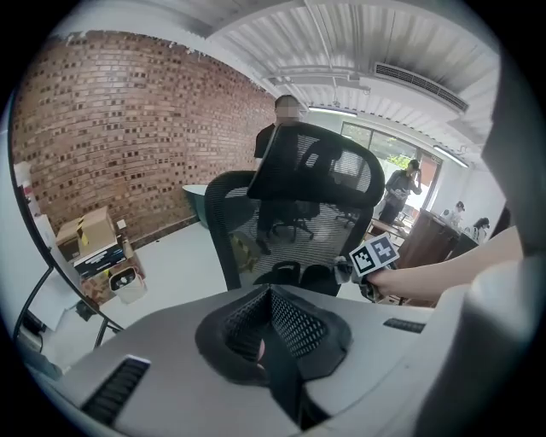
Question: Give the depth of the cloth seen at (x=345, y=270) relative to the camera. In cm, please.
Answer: 33.8 cm from the camera.

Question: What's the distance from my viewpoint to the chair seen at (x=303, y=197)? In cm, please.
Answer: About 24.4 cm.

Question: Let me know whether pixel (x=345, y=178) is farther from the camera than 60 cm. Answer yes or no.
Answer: no

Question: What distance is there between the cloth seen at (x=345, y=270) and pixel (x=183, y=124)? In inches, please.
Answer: It comes to 73.9 in.

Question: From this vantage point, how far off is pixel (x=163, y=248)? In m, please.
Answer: Looks like 1.183 m.

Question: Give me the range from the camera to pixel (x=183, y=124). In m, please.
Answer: Estimated at 1.095 m.

